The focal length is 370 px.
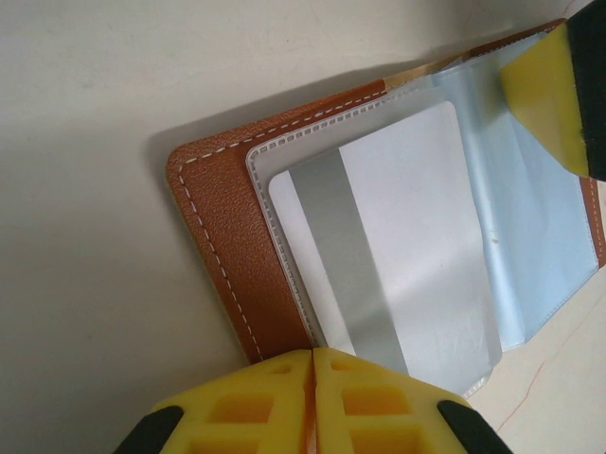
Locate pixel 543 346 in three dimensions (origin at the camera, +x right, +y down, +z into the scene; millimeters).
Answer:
(103, 52, 159)

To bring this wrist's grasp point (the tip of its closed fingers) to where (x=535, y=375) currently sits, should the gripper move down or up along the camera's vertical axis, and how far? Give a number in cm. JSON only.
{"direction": "down", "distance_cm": 2.9}

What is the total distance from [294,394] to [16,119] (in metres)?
0.07

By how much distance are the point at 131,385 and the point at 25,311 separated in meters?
0.03

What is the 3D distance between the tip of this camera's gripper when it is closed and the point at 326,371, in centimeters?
1.9

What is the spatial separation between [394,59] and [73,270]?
0.09 m

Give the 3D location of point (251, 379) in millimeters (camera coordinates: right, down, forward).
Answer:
(-10, 30, 73)

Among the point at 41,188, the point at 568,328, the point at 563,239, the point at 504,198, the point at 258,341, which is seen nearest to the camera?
the point at 41,188

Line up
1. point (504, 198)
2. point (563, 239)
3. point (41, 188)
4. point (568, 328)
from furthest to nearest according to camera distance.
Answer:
point (568, 328), point (563, 239), point (504, 198), point (41, 188)

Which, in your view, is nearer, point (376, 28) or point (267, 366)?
point (267, 366)

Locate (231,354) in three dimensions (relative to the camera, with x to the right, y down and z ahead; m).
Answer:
(-0.017, 0.030, 0.086)

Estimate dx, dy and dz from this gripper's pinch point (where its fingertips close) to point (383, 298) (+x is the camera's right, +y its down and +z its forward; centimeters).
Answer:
(2.0, -1.6, 0.5)

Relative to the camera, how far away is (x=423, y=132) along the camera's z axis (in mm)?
102

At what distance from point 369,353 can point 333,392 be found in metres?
0.03

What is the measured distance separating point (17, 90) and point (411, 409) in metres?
0.09

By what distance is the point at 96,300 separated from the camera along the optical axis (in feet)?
0.23

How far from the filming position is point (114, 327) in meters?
0.07

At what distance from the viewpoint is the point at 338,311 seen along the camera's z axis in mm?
91

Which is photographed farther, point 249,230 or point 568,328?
point 568,328

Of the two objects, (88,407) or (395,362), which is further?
(395,362)

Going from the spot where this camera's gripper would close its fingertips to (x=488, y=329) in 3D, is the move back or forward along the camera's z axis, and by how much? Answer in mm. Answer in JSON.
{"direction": "forward", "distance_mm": 30}

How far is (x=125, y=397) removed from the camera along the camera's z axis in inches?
2.97

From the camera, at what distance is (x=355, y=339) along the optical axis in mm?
95

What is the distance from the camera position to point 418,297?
106mm

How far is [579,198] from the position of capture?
14.6cm

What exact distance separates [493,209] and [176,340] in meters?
0.10

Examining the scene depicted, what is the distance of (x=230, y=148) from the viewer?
7.9 centimetres
